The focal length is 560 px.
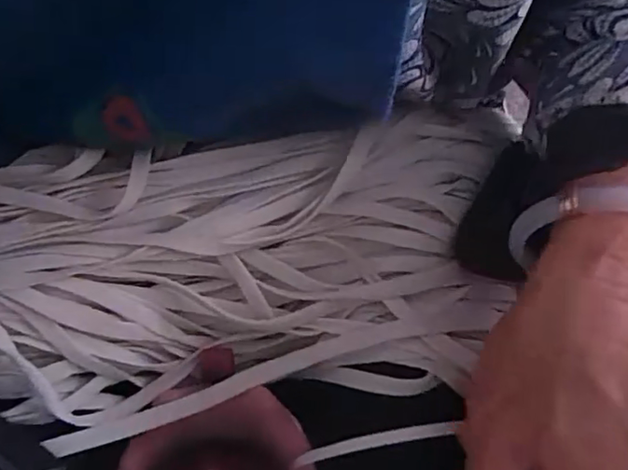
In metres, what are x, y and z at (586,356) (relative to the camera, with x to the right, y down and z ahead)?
(0.086, 0.038, 0.191)

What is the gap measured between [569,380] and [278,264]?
0.135 meters

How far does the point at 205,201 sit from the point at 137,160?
40mm

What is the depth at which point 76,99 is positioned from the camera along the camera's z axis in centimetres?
25.5

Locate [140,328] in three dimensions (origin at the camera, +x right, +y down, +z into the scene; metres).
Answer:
(-0.083, 0.045, 0.265)

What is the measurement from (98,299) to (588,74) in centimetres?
23.9

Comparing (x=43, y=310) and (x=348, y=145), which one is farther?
(x=348, y=145)

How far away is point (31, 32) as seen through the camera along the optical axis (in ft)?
0.735

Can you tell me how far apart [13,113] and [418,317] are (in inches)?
9.12

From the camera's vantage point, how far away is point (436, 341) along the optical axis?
0.270m

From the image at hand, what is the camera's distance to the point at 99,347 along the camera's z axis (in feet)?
0.850

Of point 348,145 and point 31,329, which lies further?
point 348,145

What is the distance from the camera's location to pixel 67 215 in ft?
0.859

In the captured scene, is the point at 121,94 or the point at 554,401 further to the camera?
the point at 121,94

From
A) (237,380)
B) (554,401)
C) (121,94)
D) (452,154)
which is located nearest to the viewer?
(554,401)

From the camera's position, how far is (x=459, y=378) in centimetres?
26.2

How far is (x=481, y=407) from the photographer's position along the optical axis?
212 millimetres

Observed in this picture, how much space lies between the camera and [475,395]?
216 millimetres

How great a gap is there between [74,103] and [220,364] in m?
0.146

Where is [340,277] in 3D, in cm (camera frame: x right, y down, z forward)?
(1.2, 2.1, 28.4)

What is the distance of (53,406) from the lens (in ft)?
0.824

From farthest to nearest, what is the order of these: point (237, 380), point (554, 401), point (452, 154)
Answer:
point (452, 154) → point (237, 380) → point (554, 401)
